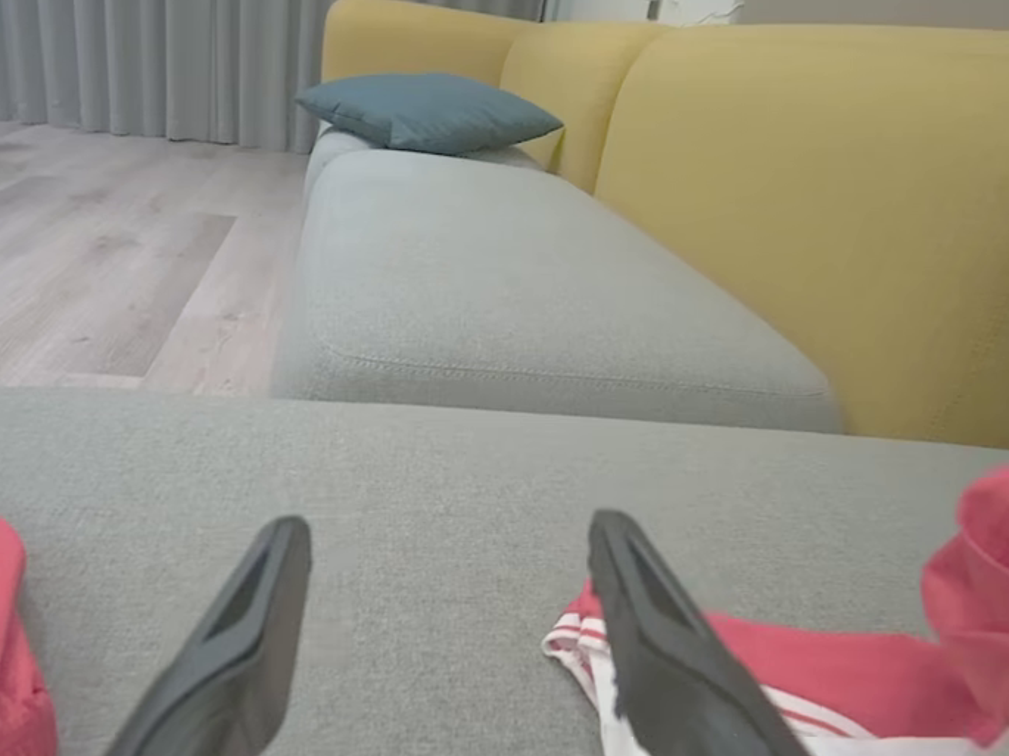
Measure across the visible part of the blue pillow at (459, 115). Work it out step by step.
True span ≈ 65.3 cm
Endpoints: (296, 98), (561, 127)
Apparent span = √((561 - 296)² + (127 - 98)²) = 267 px
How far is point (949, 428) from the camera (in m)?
0.68
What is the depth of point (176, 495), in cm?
34.2
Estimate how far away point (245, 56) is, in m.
3.27
